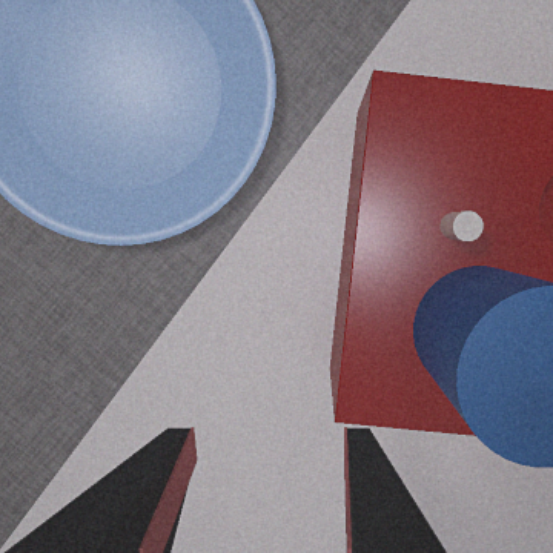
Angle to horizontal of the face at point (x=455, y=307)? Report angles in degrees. 90°
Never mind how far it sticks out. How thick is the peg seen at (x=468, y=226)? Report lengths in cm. 1 centimeter
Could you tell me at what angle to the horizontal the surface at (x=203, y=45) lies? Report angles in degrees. 1°
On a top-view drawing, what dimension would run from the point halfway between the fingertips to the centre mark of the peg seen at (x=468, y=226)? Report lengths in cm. 7 centimeters
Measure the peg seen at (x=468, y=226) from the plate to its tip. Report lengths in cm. 2 centimeters
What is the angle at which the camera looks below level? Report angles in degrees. 83°
